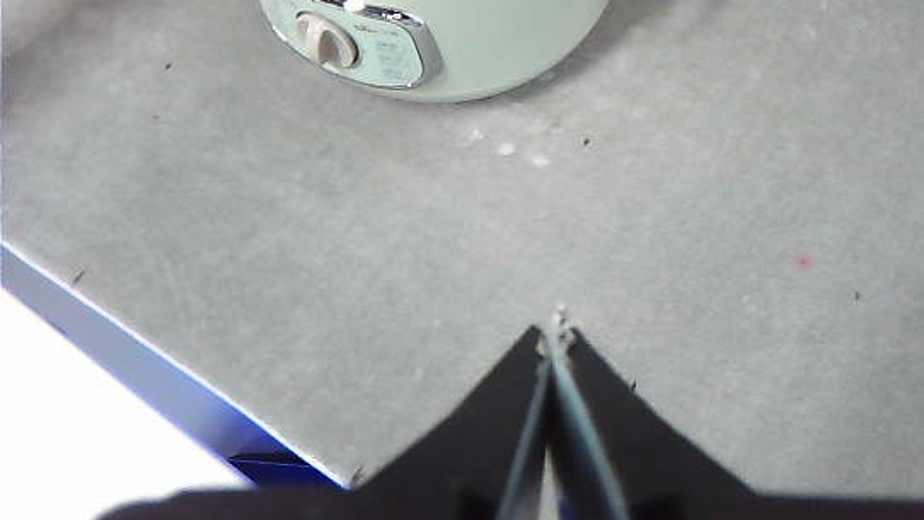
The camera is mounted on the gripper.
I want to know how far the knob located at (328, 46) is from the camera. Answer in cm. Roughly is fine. Estimated at 44 cm.
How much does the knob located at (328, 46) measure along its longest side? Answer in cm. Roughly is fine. It measures roughly 4 cm.
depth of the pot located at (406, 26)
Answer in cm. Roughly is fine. It's roughly 43 cm from the lens.
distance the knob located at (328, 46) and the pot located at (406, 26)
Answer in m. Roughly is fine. I get 0.05 m.
